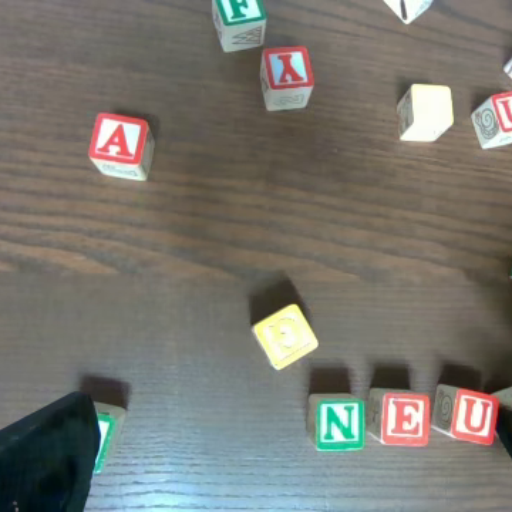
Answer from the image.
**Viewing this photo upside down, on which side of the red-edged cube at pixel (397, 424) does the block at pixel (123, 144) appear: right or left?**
right

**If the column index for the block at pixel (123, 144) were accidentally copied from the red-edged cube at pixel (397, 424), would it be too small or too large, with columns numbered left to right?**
too large

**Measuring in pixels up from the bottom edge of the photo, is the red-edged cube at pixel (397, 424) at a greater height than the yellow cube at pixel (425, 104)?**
no

